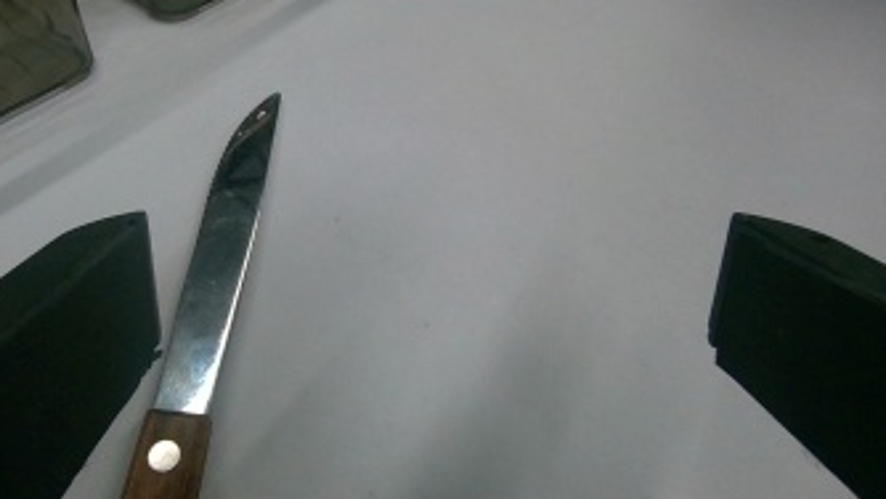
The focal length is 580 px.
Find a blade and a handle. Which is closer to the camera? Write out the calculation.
Blade: at (224, 240), depth ≈ 15.2 cm
Handle: at (171, 452), depth ≈ 11.6 cm
Compare the depths: 11.6 < 15.2
Answer: handle
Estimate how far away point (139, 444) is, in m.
0.116
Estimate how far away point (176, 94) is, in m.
0.190
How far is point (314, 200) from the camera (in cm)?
16.7
